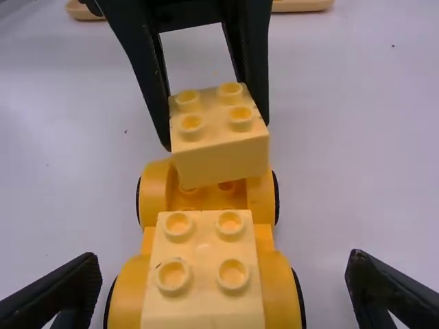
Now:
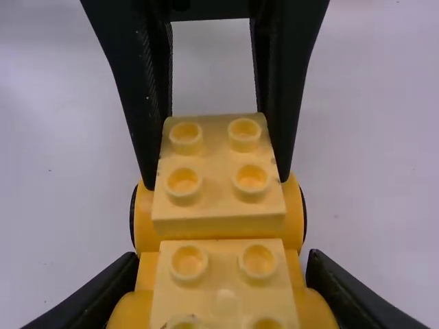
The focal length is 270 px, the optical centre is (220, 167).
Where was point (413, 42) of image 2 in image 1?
[359, 48]
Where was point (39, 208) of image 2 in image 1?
[36, 191]
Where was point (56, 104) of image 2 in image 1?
[49, 113]
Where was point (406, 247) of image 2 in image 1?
[334, 202]
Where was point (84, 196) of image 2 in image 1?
[73, 180]
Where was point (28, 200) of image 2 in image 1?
[27, 186]
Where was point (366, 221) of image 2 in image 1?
[304, 185]
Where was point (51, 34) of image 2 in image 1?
[44, 58]
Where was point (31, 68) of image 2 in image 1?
[26, 86]
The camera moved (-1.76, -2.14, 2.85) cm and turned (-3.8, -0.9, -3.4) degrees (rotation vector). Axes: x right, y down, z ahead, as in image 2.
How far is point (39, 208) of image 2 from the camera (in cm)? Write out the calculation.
In image 1: (36, 191)
Lens distortion: small
Corrected for the turn = (36, 191) rotated by (3.8, 0.9, 3.4) degrees = (42, 162)
Parallax in y = 162 − 208 = -46 px
Pixels from centre = 162 − 167 = -5 px
Depth = (focal length × move down − pixels from centre × move ahead) ÷ parallax = (270 × (-2.14) − (-5) × 2.85) ÷ (-46) = (-577.8 − (-14.25)) ÷ (-46) = -563.55 ÷ (-46) = 12.3 cm
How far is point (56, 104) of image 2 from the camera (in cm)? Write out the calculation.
In image 1: (49, 113)
Lens distortion: small
Corrected for the turn = (49, 113) rotated by (3.8, 0.9, 3.4) degrees = (56, 85)
Parallax in y = 85 − 104 = -19 px
Pixels from centre = 85 − 167 = -82 px
Depth = (focal length × move down − pixels from centre × move ahead) ÷ parallax = (270 × (-2.14) − (-82) × 2.85) ÷ (-19) = (-577.8 − (-233.7)) ÷ (-19) = -344.1 ÷ (-19) = 18.1 cm
